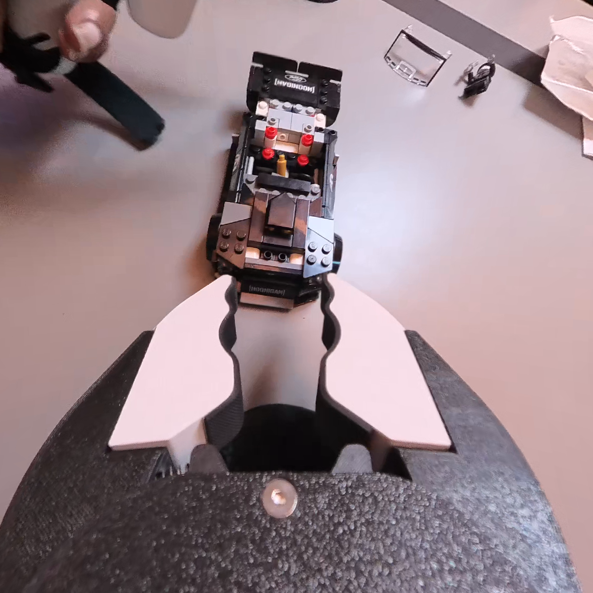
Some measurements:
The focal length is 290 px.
Say which is nearer to the lens: the grey bench at pixel column 457, row 287 or the surface at column 370, row 124. The grey bench at pixel column 457, row 287
Judge whether the surface at column 228, row 78 lies more than 40 cm away from the camera. Write 1 for yes and 0 for no. 0
Not the pixel distance, the real one: how far is the surface at column 91, row 90 from the grey bench at pixel column 457, row 287? 26.9 cm
Depth-wise, the surface at column 525, row 300 or the surface at column 500, row 493: which comes first? The surface at column 500, row 493
